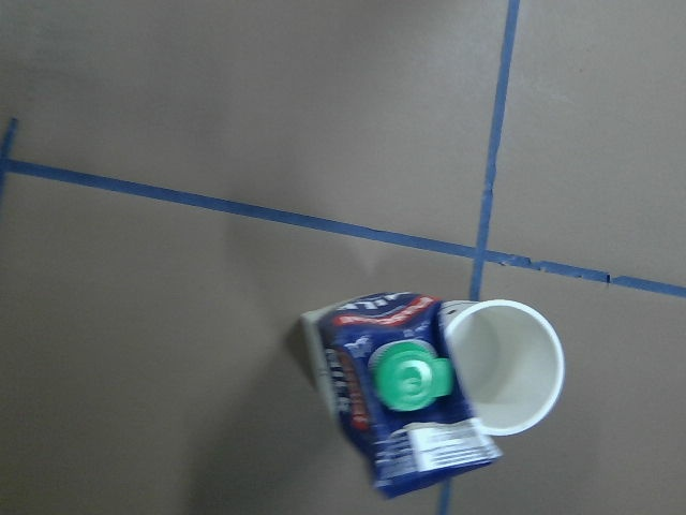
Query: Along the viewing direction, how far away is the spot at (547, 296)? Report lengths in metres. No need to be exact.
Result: About 0.45 metres
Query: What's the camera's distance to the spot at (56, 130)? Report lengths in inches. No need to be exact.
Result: About 16 inches
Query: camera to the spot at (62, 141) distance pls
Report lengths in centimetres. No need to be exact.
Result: About 40 centimetres
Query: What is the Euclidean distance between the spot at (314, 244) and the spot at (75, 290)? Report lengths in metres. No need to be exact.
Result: About 0.19 metres
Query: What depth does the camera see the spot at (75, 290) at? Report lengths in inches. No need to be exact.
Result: About 15 inches
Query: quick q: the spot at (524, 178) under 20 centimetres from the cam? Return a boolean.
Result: False
